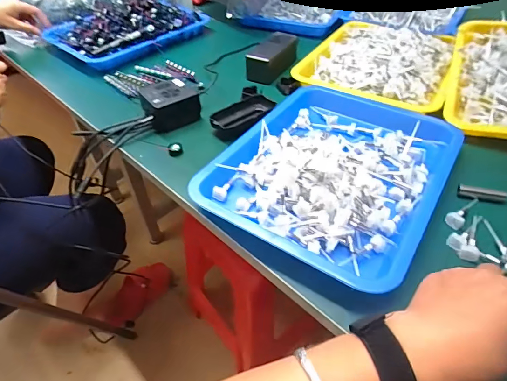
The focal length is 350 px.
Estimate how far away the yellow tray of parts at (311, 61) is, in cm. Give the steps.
Opposite edges: (290, 70), (445, 98)
Physical size: about 29.5 cm
Size in pixels = sqrt((445 - 290)^2 + (98 - 70)^2) = 158 px
Depth = focal length * physical size / size in pixels = 350 * 29.5 / 158 = 65.3 cm
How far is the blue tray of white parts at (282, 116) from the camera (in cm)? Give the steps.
Opposite edges: (193, 175), (402, 279)
Physical size: about 31.7 cm
Size in pixels = sqrt((402 - 193)^2 + (279 - 175)^2) = 233 px
Depth = focal length * physical size / size in pixels = 350 * 31.7 / 233 = 47.6 cm
